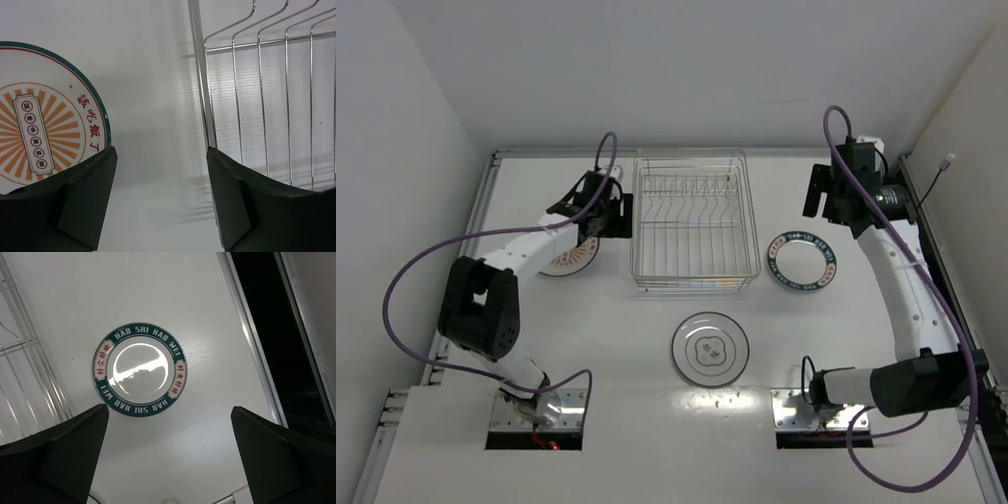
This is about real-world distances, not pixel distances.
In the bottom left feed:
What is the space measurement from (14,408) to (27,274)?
24.4cm

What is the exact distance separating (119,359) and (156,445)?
0.187 meters

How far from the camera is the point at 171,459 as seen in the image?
42.1 cm

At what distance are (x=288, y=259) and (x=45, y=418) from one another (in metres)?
0.658

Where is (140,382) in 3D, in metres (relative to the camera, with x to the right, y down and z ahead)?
(-0.062, 0.003, 0.407)

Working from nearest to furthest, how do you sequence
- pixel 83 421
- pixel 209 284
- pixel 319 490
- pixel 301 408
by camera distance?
pixel 319 490 < pixel 83 421 < pixel 209 284 < pixel 301 408

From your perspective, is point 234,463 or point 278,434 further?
point 234,463

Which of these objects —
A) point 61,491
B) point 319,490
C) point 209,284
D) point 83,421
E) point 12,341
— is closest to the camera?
point 319,490

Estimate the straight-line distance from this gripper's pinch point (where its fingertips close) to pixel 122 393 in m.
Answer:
0.269

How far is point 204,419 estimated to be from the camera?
430mm

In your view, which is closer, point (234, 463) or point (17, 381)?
point (17, 381)

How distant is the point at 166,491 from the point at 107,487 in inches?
4.73

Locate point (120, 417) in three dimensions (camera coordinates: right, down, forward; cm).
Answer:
(-10.0, 7.1, 40.3)

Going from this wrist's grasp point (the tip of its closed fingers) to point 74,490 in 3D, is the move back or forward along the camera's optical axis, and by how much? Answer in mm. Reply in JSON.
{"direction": "back", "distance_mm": 50}

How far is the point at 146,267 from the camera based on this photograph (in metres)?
0.404

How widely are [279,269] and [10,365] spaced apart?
2.109ft

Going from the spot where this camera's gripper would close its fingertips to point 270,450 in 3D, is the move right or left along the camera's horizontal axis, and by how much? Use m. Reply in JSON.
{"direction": "right", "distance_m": 0.047}

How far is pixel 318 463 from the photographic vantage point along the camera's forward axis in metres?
0.062

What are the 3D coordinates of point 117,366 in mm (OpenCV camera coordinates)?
(-104, -28, 400)

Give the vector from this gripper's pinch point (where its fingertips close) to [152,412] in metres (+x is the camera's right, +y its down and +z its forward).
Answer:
(-0.036, 0.042, 0.256)

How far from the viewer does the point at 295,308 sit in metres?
0.526

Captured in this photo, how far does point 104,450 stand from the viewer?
1.313 ft

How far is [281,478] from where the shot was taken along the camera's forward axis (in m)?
0.083

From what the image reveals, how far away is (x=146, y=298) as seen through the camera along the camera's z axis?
0.406m

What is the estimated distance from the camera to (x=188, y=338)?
0.421 m

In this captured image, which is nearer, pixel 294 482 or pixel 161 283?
pixel 294 482

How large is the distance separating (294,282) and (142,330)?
409 millimetres
